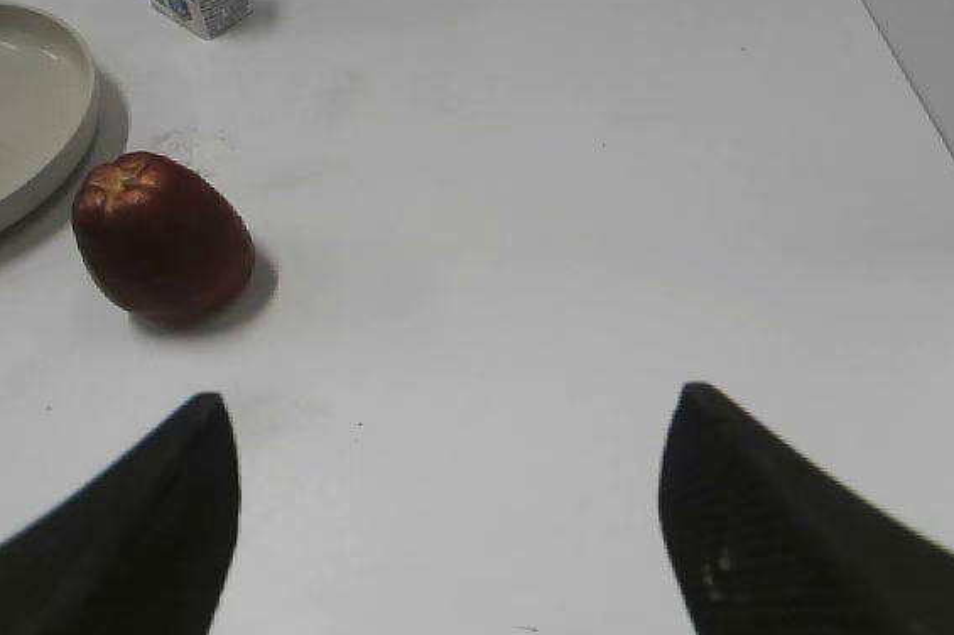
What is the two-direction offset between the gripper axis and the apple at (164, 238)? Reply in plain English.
The gripper should go 122 millimeters left and 60 millimeters down.
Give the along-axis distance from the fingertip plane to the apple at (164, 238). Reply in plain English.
About 243 millimeters along the axis.
